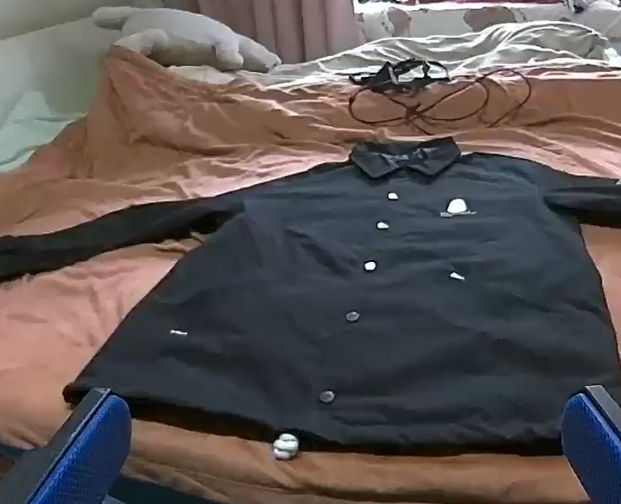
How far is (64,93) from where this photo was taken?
1.437m

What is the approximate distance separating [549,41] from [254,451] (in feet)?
4.428

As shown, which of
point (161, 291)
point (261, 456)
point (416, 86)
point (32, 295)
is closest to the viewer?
point (261, 456)

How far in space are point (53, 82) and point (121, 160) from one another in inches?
20.36

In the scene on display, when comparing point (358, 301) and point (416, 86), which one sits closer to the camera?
point (358, 301)

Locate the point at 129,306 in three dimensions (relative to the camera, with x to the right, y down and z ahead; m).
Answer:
(-0.212, 0.063, 0.579)

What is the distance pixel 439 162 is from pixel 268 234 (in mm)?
344

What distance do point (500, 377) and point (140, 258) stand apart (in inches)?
20.00

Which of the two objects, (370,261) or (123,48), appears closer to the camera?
(370,261)

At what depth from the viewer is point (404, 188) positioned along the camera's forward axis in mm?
720

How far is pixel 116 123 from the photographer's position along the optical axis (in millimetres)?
1218

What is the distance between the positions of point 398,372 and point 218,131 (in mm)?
897

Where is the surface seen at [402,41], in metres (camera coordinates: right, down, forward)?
(0.282, -0.659, 1.510)

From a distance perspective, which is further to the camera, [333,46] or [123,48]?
[333,46]

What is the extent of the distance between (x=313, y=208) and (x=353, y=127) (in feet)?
1.413

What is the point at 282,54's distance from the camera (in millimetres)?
1913

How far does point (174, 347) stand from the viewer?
437 millimetres

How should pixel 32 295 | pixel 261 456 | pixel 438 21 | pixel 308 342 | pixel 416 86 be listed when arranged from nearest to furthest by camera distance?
1. pixel 261 456
2. pixel 308 342
3. pixel 32 295
4. pixel 416 86
5. pixel 438 21

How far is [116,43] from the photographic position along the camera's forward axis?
1.252 metres

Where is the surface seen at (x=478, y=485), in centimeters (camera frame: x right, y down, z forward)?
(10.8, 15.3, 30.2)

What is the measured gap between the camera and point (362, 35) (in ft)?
6.091

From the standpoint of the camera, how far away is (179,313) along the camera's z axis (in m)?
0.482

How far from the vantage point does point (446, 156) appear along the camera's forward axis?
82.7 cm
